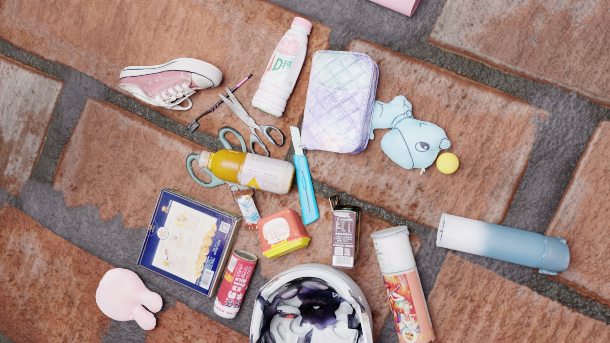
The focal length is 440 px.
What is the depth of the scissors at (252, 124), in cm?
91.3
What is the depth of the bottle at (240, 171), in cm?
87.8
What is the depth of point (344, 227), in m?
0.800
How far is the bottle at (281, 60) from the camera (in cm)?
87.6
